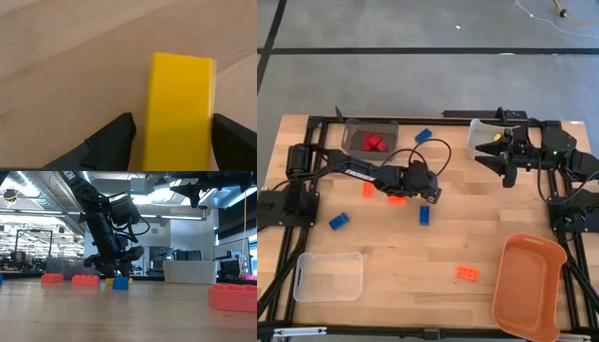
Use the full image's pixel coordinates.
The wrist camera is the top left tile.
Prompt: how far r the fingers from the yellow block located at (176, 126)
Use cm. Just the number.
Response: 1.5

